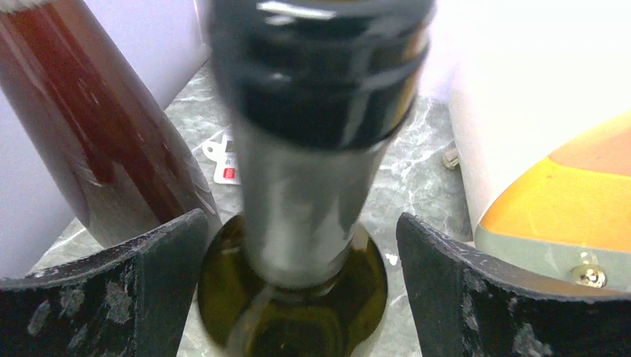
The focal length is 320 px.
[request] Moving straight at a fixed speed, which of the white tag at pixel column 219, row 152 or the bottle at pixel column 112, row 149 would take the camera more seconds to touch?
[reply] the white tag
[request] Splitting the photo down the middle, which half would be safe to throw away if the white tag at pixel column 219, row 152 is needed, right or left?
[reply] right
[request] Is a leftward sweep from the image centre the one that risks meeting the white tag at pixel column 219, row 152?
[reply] yes
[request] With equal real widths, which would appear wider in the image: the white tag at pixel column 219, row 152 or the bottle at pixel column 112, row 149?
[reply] the bottle
